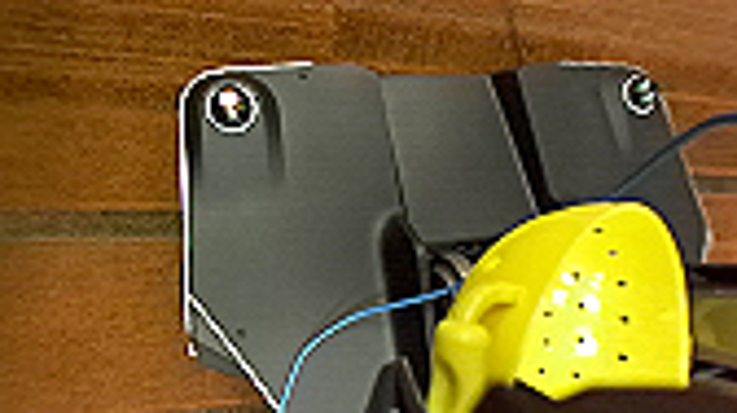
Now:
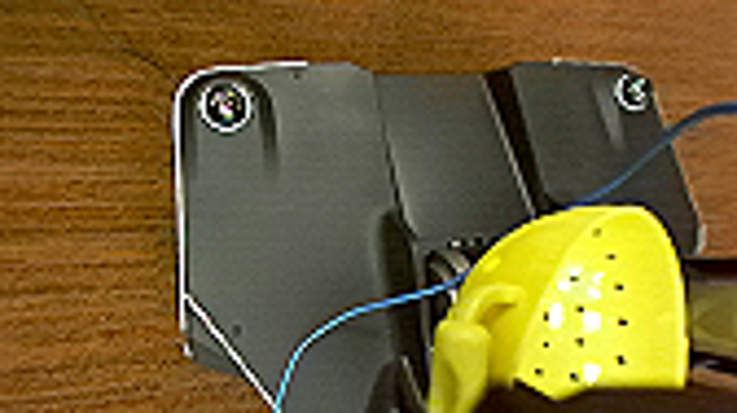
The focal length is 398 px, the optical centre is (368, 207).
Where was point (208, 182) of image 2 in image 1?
[212, 184]
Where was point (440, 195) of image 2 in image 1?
[444, 197]
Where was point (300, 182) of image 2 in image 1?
[304, 184]
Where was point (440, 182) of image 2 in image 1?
[444, 183]
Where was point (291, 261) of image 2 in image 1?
[295, 264]
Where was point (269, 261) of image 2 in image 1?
[274, 264]
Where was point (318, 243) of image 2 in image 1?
[321, 246]
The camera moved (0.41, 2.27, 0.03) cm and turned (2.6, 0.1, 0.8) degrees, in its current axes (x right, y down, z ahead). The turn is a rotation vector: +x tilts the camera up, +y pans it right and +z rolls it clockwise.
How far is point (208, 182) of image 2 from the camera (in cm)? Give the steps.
Same point in image 1: (212, 184)
Lens distortion: small
With the camera's turn undone = (212, 184) rotated by (-2.6, -0.1, -0.8) degrees = (211, 204)
Shift in y = 204 - 182 = 22 px
Pixels from centre = 204 - 207 = -3 px
Depth = (focal length * move down - pixels from centre * move ahead) / shift = (398 * 2.27 - (-3) * 0.03) / 22 = (903.46 - (-0.09)) / 22 = 903.55 / 22 = 41.1 cm
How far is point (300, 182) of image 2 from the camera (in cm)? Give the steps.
Same point in image 1: (304, 184)
Lens distortion: small
With the camera's turn undone = (304, 184) rotated by (-2.6, -0.1, -0.8) degrees = (303, 203)
Shift in y = 203 - 182 = 21 px
Pixels from centre = 203 - 207 = -4 px
Depth = (focal length * move down - pixels from centre * move ahead) / shift = (398 * 2.27 - (-4) * 0.03) / 21 = (903.46 - (-0.12)) / 21 = 903.58 / 21 = 43.0 cm
